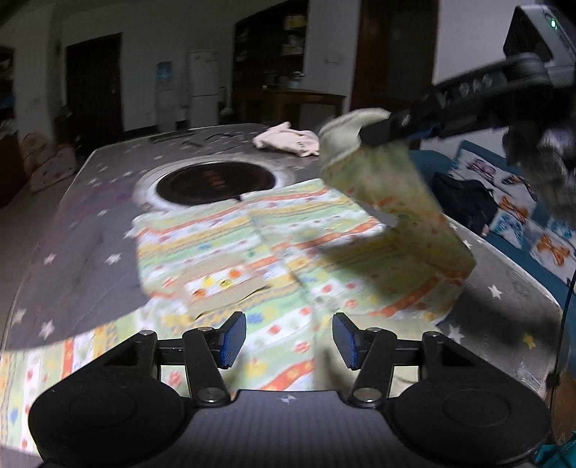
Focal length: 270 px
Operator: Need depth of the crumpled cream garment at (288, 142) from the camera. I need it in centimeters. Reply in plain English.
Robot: The camera is separated from the crumpled cream garment at (288, 142) by 63.9 cm.
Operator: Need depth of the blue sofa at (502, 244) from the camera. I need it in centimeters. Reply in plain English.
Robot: The camera is separated from the blue sofa at (502, 244) by 102.1 cm.
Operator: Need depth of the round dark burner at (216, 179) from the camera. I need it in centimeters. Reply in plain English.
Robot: The camera is separated from the round dark burner at (216, 179) by 49.7 cm.
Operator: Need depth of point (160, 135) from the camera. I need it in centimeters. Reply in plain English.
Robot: The camera is separated from point (160, 135) by 83.4 cm.
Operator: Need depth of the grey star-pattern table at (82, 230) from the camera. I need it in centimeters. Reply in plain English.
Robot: The camera is separated from the grey star-pattern table at (82, 230) by 32.3 cm.
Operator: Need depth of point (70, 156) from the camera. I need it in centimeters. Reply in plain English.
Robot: The camera is separated from point (70, 156) by 220.6 cm.
